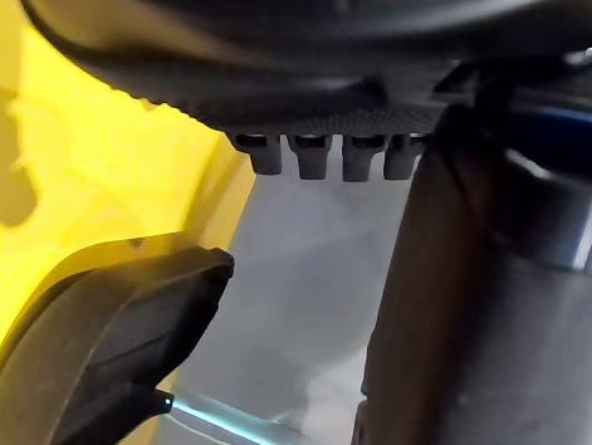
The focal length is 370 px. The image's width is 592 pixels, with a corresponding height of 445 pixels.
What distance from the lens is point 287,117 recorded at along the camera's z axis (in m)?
0.07

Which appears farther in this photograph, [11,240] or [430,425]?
[11,240]

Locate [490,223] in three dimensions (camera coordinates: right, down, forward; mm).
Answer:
(22, 0, 41)

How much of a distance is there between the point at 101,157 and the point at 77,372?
118 millimetres

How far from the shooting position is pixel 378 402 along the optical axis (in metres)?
0.06

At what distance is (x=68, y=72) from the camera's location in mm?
183

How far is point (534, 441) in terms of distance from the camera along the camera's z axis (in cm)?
4.2

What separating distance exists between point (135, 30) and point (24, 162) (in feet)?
0.54

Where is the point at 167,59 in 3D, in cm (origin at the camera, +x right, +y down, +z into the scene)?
(-1.7, -2.2, 5.3)

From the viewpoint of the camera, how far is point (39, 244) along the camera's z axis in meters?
0.21

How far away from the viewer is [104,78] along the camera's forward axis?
0.06 m

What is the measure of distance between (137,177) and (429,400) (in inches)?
10.51

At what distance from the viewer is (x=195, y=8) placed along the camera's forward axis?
44mm

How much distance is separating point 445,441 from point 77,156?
0.22 m

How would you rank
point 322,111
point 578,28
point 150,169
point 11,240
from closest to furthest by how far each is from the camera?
point 578,28
point 322,111
point 11,240
point 150,169

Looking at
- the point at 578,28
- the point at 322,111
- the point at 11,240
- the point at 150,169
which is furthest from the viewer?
the point at 150,169

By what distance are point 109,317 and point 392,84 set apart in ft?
0.68

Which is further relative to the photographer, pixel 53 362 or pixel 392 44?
pixel 53 362

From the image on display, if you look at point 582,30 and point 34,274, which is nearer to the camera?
point 582,30

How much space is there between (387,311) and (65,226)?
8.58 inches

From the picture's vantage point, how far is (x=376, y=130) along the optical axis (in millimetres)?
78

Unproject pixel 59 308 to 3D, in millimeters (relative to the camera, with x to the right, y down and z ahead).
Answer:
(-125, 46, 211)

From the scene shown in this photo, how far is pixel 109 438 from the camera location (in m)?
0.29
